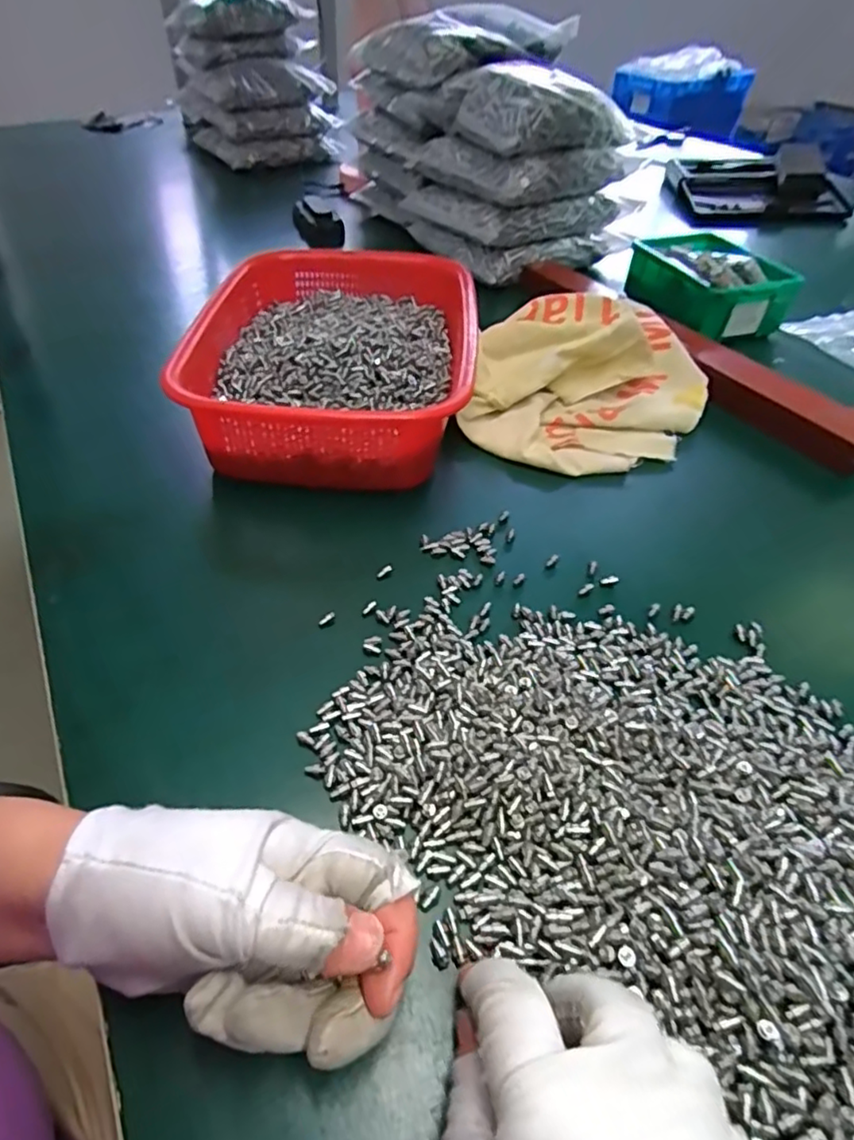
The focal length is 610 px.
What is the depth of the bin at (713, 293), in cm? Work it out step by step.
Endpoints: (632, 247), (784, 319)
Real span: about 16.8 cm
Apparent span = sqrt((784 - 632)^2 + (319 - 247)^2) = 168 px
Depth = focal length * real span / apparent span = 610 * 16.8 / 168 = 61.0 cm
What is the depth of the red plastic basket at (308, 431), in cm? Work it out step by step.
Endpoints: (160, 373), (475, 373)
Real span: about 25.6 cm
Apparent span = 475 - 160 = 315 px
Depth = focal length * real span / apparent span = 610 * 25.6 / 315 = 49.6 cm
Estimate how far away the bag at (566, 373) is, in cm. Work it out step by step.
Endpoints: (457, 414), (703, 414)
Real span: about 19.6 cm
Apparent span = 703 - 457 = 246 px
Depth = focal length * real span / apparent span = 610 * 19.6 / 246 = 48.6 cm
